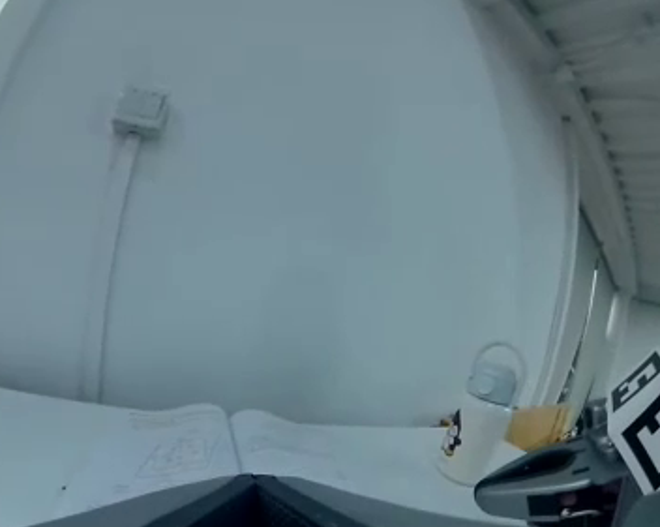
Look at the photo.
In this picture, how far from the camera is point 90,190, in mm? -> 375
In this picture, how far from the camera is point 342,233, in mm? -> 637
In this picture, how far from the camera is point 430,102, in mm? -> 815
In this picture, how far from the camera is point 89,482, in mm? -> 145
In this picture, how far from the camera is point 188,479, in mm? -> 204
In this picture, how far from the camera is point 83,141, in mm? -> 370
